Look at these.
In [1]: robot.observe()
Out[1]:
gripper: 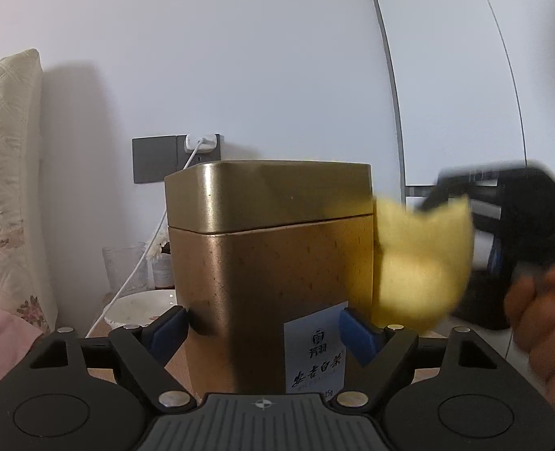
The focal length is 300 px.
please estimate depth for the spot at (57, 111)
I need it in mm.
443 mm
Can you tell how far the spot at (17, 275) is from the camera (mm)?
341 mm
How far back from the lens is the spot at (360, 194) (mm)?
135 mm
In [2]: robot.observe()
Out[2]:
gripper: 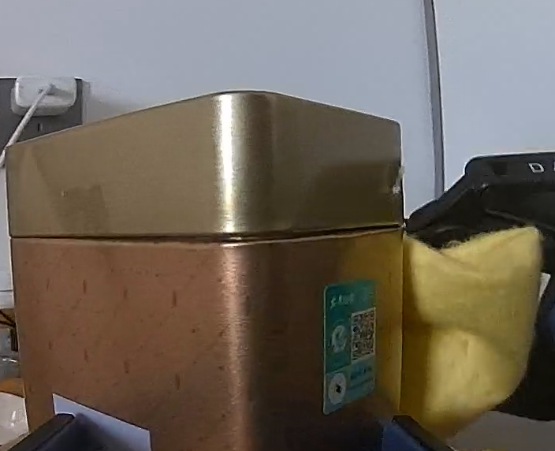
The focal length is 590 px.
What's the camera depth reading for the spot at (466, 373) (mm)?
148 mm
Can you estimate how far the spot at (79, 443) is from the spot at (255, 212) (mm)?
67 mm
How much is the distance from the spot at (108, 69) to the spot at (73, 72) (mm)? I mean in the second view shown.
35 mm
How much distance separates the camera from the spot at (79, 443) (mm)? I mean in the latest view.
121 mm
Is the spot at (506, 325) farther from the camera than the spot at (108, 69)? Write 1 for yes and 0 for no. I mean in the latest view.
0
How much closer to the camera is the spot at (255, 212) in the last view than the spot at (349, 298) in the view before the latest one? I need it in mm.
31 mm
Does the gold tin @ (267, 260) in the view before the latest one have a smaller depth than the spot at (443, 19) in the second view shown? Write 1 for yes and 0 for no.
1
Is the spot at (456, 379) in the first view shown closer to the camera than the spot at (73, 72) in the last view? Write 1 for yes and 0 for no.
1
